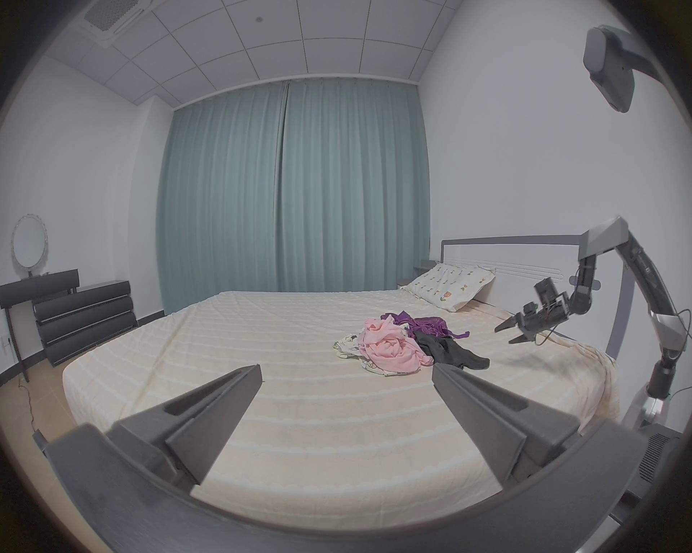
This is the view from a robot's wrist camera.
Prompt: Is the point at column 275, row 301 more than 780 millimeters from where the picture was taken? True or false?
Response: true

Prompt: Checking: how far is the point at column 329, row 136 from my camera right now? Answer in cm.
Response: 171.5

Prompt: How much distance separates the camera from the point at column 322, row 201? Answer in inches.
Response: 70.8

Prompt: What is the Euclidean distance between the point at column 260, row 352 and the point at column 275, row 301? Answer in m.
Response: 0.709

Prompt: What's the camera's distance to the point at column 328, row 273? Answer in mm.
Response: 1893

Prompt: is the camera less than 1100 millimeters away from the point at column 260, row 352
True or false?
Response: true

